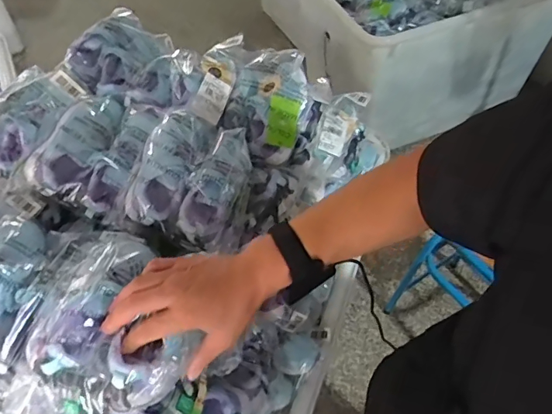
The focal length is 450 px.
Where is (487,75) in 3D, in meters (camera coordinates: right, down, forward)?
(0.963, -0.599, 2.008)

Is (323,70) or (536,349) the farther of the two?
(323,70)

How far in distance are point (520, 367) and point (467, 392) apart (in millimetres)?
47

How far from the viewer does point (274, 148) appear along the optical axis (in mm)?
703

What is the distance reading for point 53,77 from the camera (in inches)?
27.94

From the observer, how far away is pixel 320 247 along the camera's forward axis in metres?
0.470

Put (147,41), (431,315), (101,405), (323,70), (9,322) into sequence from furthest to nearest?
(323,70), (431,315), (147,41), (9,322), (101,405)

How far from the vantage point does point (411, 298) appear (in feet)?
5.286

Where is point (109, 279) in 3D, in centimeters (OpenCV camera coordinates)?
(-18.5, 8.1, 50.4)

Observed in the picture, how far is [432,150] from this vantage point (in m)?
0.443

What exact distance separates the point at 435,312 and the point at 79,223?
1.322 metres

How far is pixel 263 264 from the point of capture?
46.1 cm

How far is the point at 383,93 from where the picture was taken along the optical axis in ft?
5.606

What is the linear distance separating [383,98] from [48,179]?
137.8 cm

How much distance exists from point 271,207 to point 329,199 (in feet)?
0.754

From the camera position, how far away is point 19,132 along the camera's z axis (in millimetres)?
679

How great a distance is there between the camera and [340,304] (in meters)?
1.591

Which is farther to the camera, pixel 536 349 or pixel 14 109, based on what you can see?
pixel 14 109

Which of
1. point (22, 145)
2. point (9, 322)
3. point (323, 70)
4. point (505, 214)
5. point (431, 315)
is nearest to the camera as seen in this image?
point (505, 214)

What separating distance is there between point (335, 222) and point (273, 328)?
0.353m

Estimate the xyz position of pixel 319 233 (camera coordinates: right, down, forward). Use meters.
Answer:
(0.046, 0.028, 0.473)

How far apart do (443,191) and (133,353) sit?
34.8cm

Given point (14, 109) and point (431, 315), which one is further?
point (431, 315)
